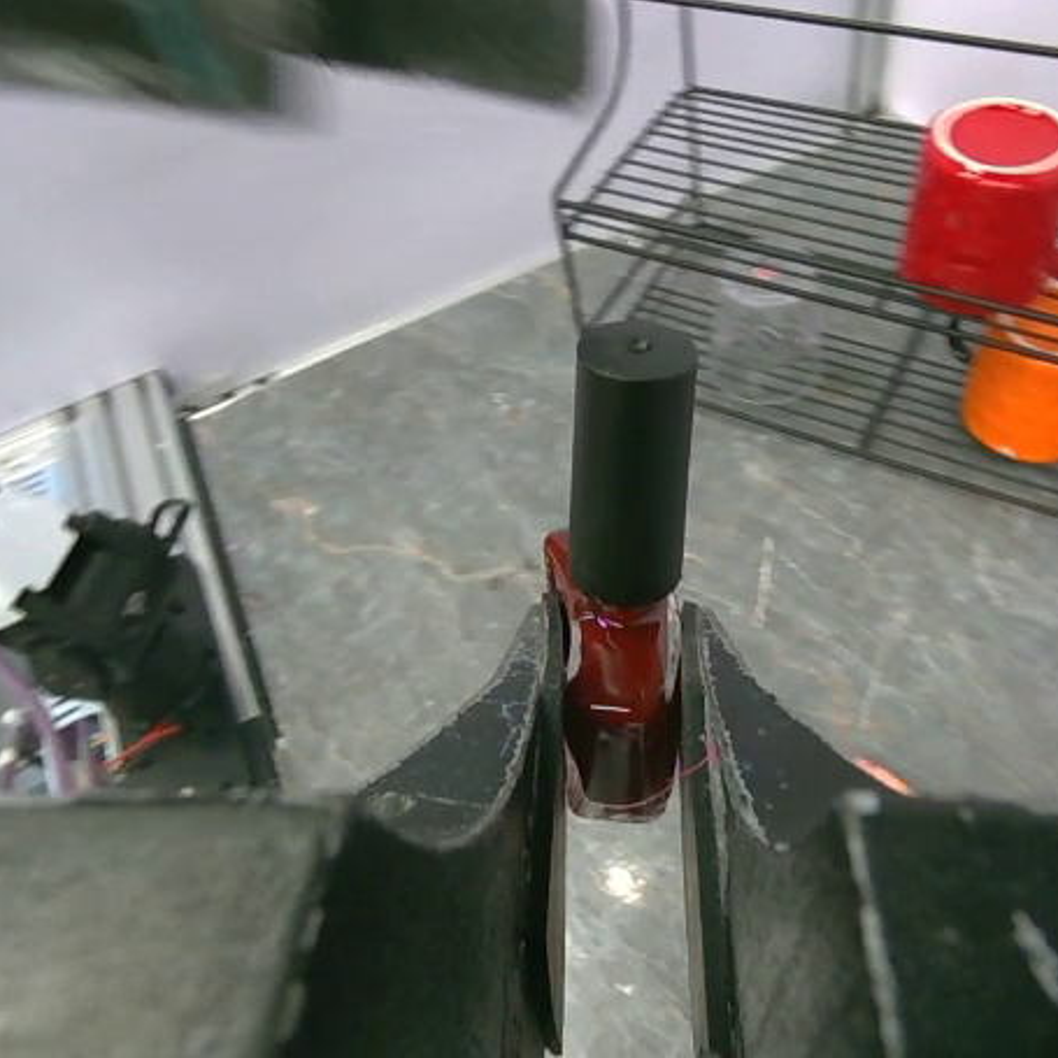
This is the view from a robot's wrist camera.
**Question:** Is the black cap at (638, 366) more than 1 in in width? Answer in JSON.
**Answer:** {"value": false}

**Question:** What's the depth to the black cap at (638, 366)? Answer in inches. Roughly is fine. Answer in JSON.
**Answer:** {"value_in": 4}

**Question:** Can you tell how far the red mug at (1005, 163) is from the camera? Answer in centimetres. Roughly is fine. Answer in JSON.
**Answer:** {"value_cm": 46}

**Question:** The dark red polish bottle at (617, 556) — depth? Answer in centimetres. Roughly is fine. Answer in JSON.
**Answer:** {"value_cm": 12}

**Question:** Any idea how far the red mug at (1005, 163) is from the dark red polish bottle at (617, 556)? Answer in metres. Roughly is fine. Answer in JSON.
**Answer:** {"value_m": 0.43}

